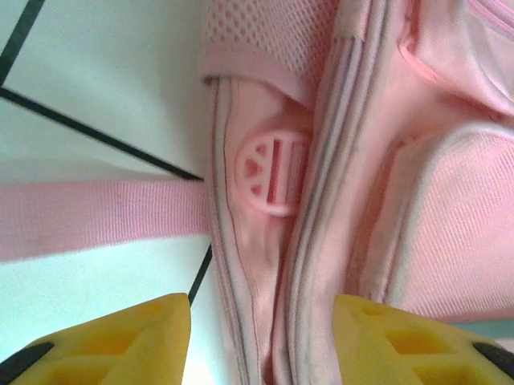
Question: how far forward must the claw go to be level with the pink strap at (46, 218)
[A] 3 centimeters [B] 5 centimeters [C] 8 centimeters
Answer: A

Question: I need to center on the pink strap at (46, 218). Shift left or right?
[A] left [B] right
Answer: A

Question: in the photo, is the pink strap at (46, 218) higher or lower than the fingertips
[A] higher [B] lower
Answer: A

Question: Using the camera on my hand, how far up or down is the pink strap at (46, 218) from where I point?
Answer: 1 centimeter up

